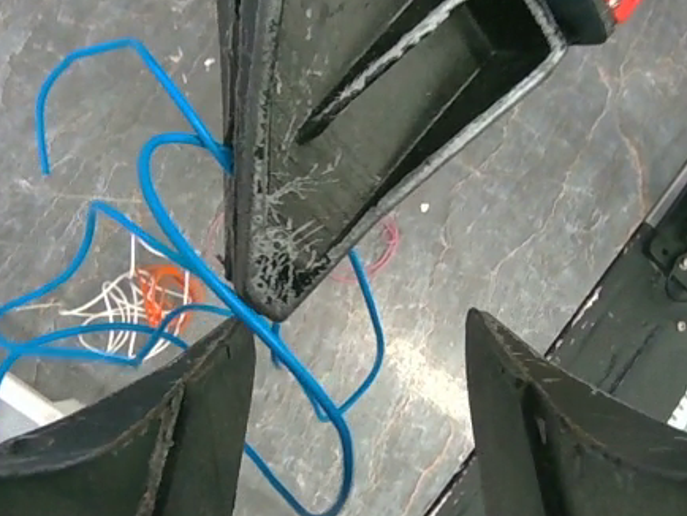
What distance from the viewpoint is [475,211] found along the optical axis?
50.4 centimetres

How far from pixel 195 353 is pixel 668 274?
0.506 metres

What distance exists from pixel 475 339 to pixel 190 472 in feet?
0.224

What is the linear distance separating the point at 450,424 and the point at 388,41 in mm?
396

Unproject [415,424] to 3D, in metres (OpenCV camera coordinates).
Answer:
(0.054, 0.124, 0.461)

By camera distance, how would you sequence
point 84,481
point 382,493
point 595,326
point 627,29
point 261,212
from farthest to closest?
point 627,29, point 595,326, point 382,493, point 261,212, point 84,481

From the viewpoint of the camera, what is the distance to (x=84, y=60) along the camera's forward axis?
0.465 meters

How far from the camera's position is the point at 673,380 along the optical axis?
0.504m

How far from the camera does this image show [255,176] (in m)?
0.113

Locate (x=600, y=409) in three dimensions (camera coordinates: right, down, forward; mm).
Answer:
(37, 22, 88)

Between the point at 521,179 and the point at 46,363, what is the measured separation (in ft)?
1.268

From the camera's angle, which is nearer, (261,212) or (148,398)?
(148,398)

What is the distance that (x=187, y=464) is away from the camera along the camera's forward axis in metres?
0.093

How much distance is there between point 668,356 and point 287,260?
1.598 feet

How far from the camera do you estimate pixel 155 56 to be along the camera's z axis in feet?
1.564

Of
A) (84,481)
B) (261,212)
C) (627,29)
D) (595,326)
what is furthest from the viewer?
(627,29)

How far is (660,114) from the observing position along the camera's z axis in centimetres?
55.9

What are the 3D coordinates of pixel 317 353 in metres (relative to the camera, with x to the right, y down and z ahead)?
(-0.019, 0.070, 0.457)

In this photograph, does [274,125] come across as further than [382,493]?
No

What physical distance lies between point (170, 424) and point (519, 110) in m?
0.501

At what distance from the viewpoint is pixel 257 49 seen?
106 millimetres

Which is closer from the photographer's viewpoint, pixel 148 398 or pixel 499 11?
pixel 148 398

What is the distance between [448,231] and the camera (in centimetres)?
49.6
